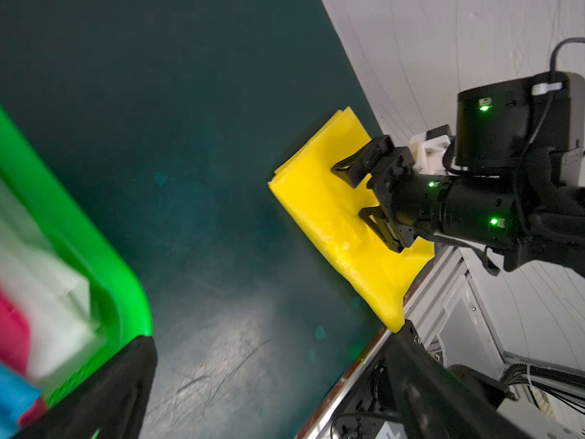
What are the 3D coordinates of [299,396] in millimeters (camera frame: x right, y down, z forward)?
(8, 210, 317)

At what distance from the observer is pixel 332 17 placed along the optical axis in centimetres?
43.0

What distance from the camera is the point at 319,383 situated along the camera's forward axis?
1.095 feet

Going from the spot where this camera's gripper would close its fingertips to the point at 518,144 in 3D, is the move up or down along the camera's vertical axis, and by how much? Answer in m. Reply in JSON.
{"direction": "up", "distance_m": 0.099}

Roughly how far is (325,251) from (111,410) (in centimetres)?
28.4

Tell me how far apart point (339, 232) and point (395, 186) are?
9.4 cm

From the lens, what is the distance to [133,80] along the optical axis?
0.25 meters

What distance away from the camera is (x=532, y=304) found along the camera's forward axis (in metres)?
0.50

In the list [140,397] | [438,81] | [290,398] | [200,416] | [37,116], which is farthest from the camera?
[438,81]

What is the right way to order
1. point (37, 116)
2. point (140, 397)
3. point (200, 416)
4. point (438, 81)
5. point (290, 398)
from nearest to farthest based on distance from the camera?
point (140, 397)
point (37, 116)
point (200, 416)
point (290, 398)
point (438, 81)

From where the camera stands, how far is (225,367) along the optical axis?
275 millimetres

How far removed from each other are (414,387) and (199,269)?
0.772ft

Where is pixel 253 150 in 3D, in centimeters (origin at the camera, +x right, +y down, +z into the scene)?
(-5.2, -8.5, 31.9)

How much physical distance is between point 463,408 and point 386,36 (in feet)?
1.66

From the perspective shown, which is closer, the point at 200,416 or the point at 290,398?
the point at 200,416

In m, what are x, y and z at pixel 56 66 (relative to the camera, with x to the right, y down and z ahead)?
(-0.230, -0.140, 0.218)

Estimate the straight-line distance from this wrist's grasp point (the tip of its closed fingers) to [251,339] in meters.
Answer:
0.22

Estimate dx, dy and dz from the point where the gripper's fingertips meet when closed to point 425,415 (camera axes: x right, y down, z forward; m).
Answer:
(0.049, 0.009, -0.014)

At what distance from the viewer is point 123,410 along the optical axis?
0.08 m

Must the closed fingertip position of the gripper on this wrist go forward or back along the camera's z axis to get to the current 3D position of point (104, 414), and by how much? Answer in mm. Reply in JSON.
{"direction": "back", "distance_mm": 30}

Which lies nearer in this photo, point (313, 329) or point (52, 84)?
point (52, 84)

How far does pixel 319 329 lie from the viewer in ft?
1.12

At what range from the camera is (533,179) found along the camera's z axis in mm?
185

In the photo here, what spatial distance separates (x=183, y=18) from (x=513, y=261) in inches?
16.15

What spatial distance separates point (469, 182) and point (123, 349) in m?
0.27

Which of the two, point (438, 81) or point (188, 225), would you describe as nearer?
point (188, 225)

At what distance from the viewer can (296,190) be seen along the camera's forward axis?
1.052 ft
